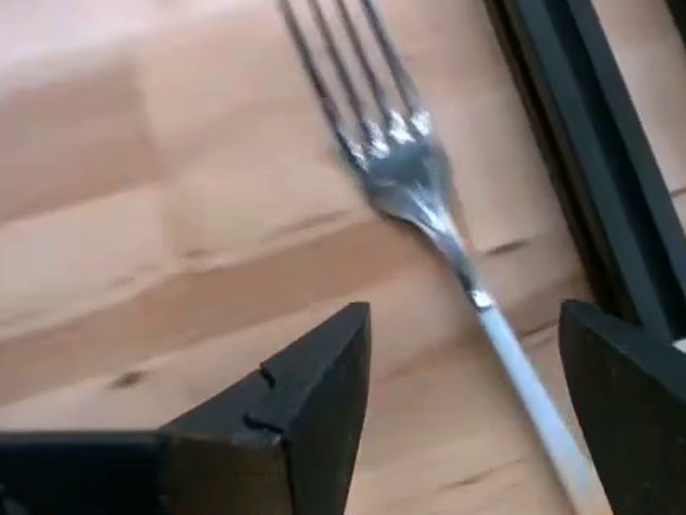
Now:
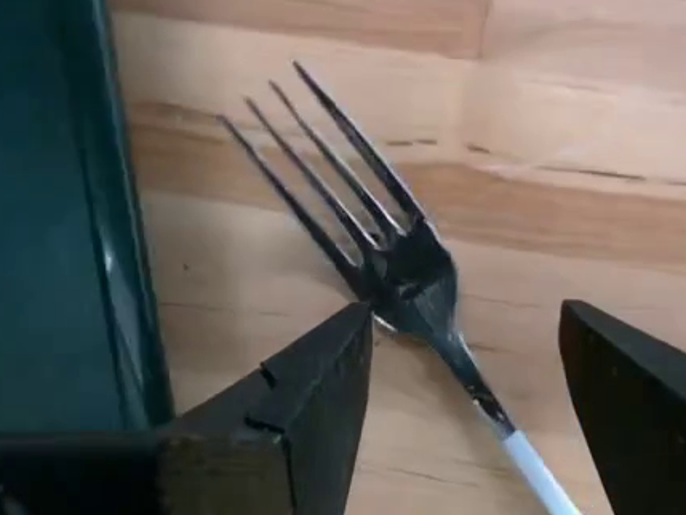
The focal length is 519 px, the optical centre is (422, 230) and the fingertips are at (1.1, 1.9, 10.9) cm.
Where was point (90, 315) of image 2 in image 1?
out of view
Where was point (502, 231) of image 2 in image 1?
[246, 313]
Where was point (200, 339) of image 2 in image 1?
out of view
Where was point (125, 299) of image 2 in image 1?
out of view
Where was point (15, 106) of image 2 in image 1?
out of view
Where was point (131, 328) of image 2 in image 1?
out of view
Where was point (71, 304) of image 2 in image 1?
out of view
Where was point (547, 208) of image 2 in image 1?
[278, 273]
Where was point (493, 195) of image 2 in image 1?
[226, 286]
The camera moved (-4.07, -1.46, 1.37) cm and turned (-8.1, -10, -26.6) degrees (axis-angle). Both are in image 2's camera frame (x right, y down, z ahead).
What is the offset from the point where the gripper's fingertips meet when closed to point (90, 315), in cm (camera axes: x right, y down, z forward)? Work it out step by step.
In image 1: out of view, so can't triangulate
Depth by eye ≈ 12.1 cm
Right of the camera = (x − centre x) × depth ÷ focal length = (90 − 422) × 12.1 ÷ 519 = -7.7 cm
Down from the camera = (y − centre y) × depth ÷ focal length = (315 − 230) × 12.1 ÷ 519 = 2.0 cm
Offset = (right, down, depth) − fingertips = (-7.7, 2.0, 12.1) − (1.1, 1.9, 10.9) = (-8.8, 0.1, 1.2) cm
Between the fingers? no
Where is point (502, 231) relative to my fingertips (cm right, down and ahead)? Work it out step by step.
In image 1: (246, 313)
Lens distortion: small
With the camera's turn undone = (246, 313) rotated by (8.1, 10, 26.6) degrees = (339, 176)
Disparity in x = 339 − 502 = -163 px
Pixels from centre = 339 − 422 = -83 px
Depth = (focal length × move right − pixels from centre × move ahead) ÷ disparity = (519 × (-4.07) − (-83) × 1.37) ÷ (-163) = (-2112.33 − (-113.71)) ÷ (-163) = -1998.62 ÷ (-163) = 12.3 cm
Right of the camera = (x − centre x) × depth ÷ focal length = (502 − 422) × 12.3 ÷ 519 = 1.9 cm
Down from the camera = (y − centre y) × depth ÷ focal length = (231 − 230) × 12.3 ÷ 519 = 0.0 cm
Offset = (right, down, depth) − fingertips = (1.9, 0.0, 12.3) − (1.1, 1.9, 10.9) = (0.8, -1.9, 1.4) cm
Between the fingers? no
